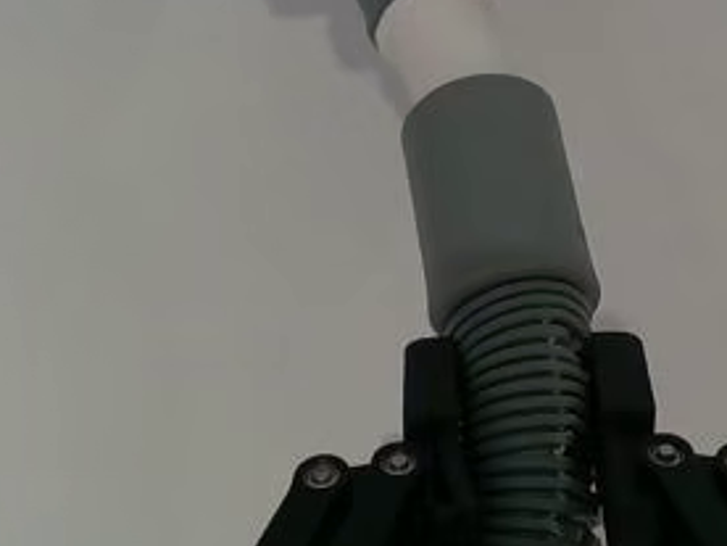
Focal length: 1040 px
Q: Say the depth of point <622, 101>. Measure in cm. Format: JSON
A: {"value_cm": 33.7}
Q: Say the depth of point <67, 528>. Measure in cm. Format: JSON
A: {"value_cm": 26.6}
Q: Say the depth of point <188, 212>. Measure in cm. Format: JSON
A: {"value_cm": 31.6}
